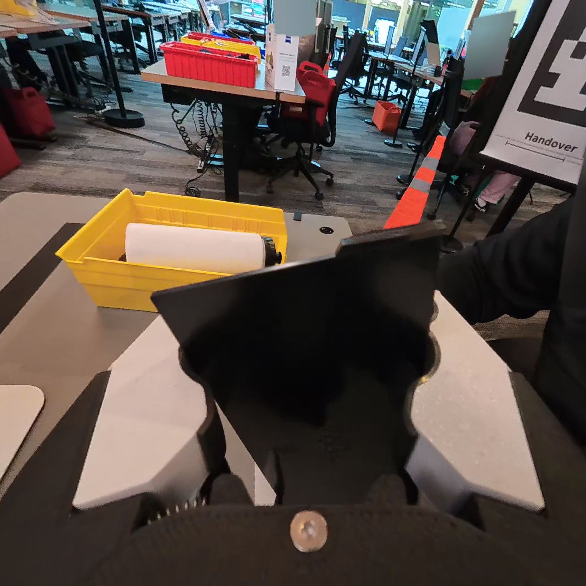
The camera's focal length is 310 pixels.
In camera coordinates, the framed sign at <561, 72> has a depth of 0.484m.
Of the yellow bin at <111, 277> and the surface at <109, 138>, the shallower in depth is the yellow bin at <111, 277>.
Between the white cylinder at <195, 248> and the surface at <267, 133>, the one more in the foreground is the white cylinder at <195, 248>.
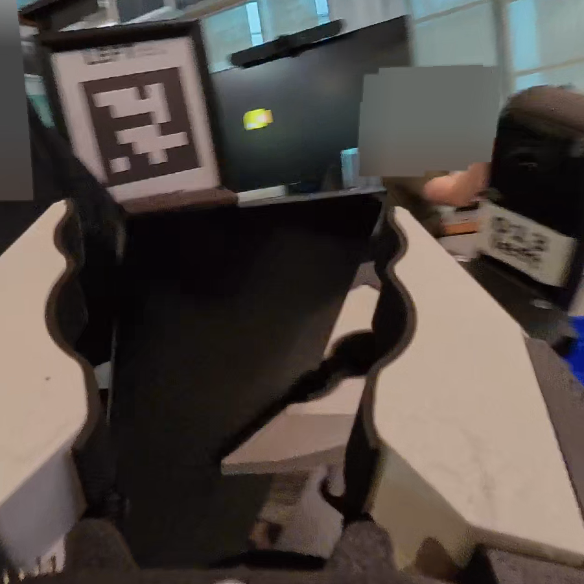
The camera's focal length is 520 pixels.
In camera coordinates, the surface at <558, 469> has a depth of 0.074m.
Of the surface at <409, 44> and the surface at <83, 30>, the shallower in depth is the surface at <83, 30>.
Between the surface at <159, 386> and the surface at <426, 42>, the one more in the foreground is the surface at <159, 386>.
